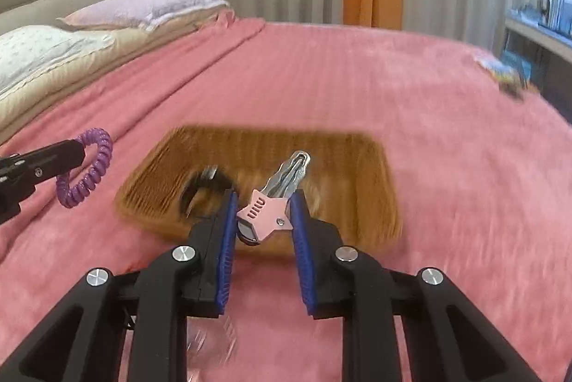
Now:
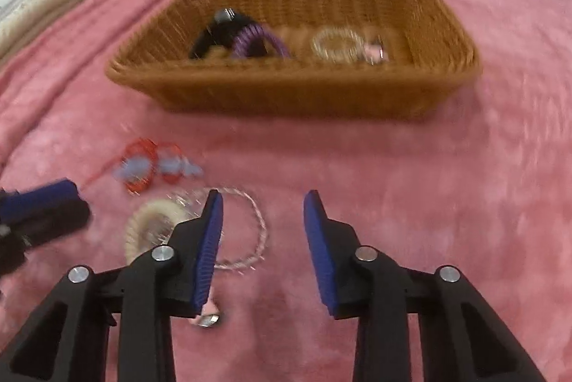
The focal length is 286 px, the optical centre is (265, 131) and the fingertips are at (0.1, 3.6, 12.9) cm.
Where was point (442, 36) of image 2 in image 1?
[378, 200]
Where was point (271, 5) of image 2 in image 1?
[248, 149]
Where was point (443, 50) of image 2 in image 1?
[377, 212]
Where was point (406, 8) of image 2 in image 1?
[358, 164]
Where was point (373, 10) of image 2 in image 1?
[332, 162]
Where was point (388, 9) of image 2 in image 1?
[344, 161]
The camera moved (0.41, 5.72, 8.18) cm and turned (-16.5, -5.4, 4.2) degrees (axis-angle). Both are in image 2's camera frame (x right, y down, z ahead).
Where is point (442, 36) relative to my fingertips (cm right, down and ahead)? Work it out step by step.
In image 1: (378, 200)
Lens distortion: too large to triangulate
Depth ≈ 18.6 cm
Right of the camera ≈ 14.1 cm
Down from the camera ≈ -7.5 cm
From the fingertips = (right, down, depth) - fingertips = (14.1, -7.5, 18.6) - (0.1, 3.6, 12.9) = (14.0, -11.1, 5.7) cm
Is that point where the fingertips would close? no
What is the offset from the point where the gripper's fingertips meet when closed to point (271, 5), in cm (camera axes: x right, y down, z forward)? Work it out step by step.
In image 1: (248, 149)
Lens distortion: too large to triangulate
Depth ≈ 30.3 cm
Right of the camera ≈ 0.7 cm
Down from the camera ≈ -14.2 cm
From the fingertips = (right, down, depth) - fingertips = (0.7, -14.2, 30.3) - (0.1, 3.6, 12.9) = (0.6, -17.8, 17.4) cm
Is that point where the fingertips would close? no
